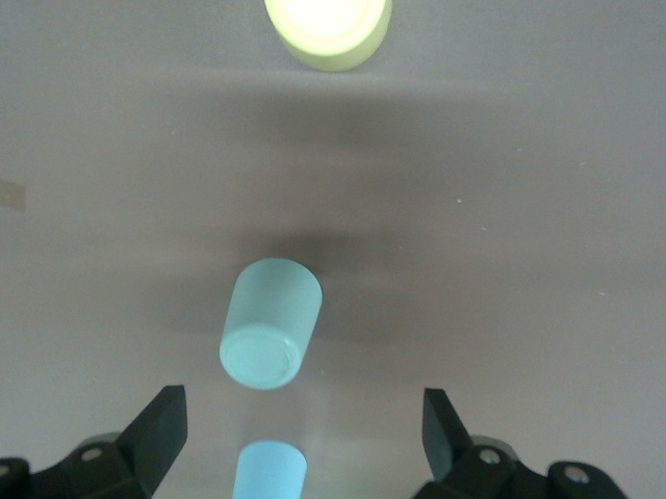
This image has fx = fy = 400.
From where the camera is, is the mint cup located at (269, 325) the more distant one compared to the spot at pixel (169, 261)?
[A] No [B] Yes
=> [A]
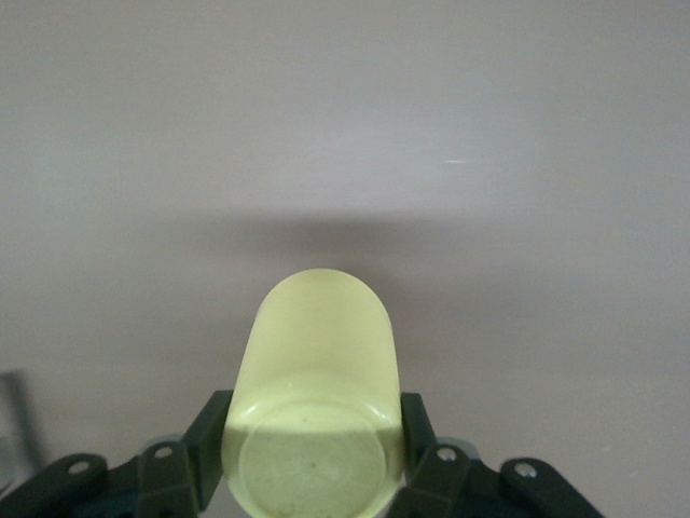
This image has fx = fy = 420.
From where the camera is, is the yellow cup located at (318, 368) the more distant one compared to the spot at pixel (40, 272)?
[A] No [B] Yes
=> [A]
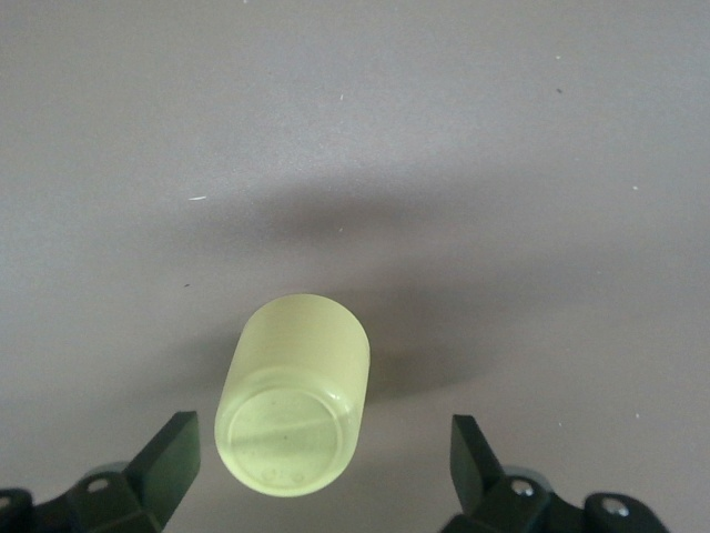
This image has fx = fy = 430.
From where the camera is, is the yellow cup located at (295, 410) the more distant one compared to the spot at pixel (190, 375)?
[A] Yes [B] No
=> [B]
